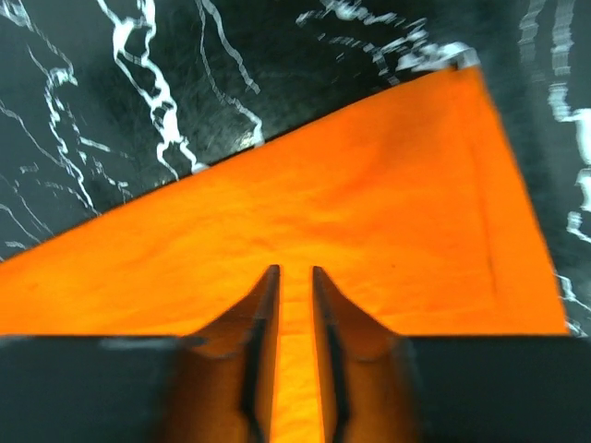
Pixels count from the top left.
How far from the camera would you say the spot at pixel [285, 352] is?

25.6 centimeters

Give me the depth of the flat cloth seen at [323, 203].

19.1 centimeters

which of the spot at pixel [507, 77] and the spot at pixel [446, 300] does the camera see from farther away

the spot at pixel [446, 300]

Let me know the depth of the spot at pixel [29, 197].

22.8 centimeters

Determine whether the spot at pixel [414, 218] or the spot at pixel [221, 422] is closer to the camera.

the spot at pixel [221, 422]

Compute the depth of the spot at pixel [389, 287] in camera coordinates.

21.4 centimeters

